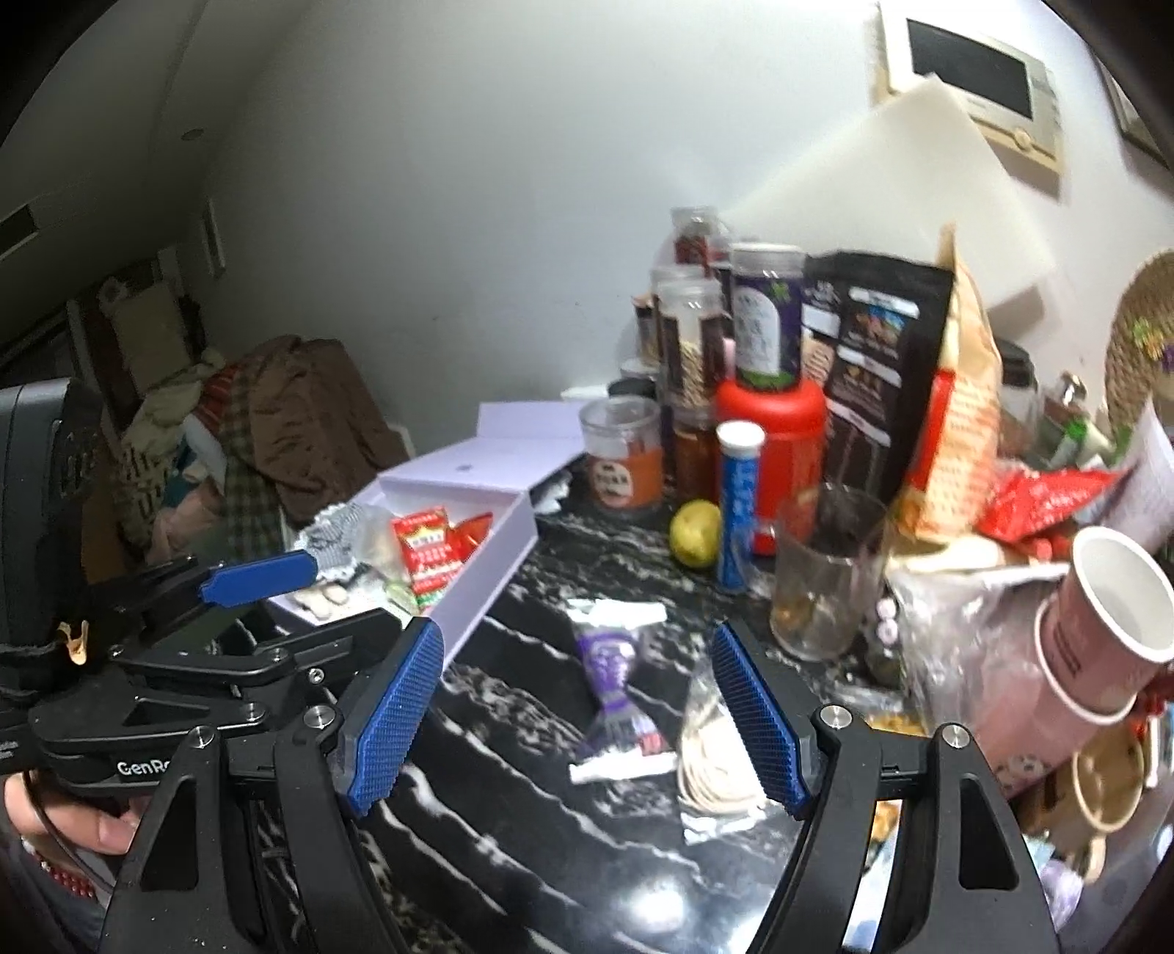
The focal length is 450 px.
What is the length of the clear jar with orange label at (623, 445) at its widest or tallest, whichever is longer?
Best guess, 129 millimetres.
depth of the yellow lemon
The yellow lemon sits about 381 millimetres away.
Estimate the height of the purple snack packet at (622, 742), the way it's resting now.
Its top is 59 millimetres up.
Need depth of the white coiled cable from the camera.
About 223 millimetres.
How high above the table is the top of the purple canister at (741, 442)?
It reaches 146 millimetres.
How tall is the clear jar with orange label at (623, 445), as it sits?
I'd say 109 millimetres.
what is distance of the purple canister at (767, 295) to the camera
289 millimetres or so.
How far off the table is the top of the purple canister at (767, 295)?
Its top is 267 millimetres up.
